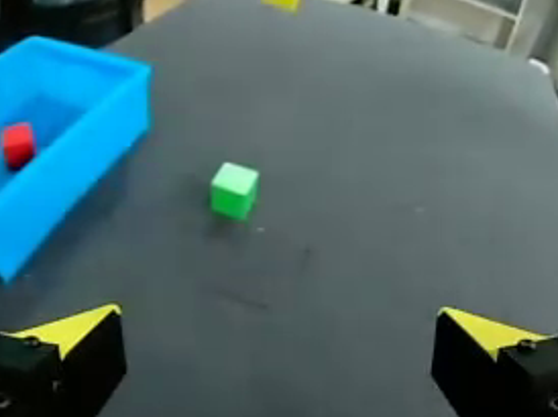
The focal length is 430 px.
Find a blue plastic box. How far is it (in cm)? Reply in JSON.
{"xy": [82, 96], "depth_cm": 42.2}
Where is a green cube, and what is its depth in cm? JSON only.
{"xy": [235, 182], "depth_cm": 34.2}
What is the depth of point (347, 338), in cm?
27.7
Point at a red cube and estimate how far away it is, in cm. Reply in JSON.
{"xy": [19, 137], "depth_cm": 33.9}
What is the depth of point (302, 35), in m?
0.663
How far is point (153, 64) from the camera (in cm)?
53.5
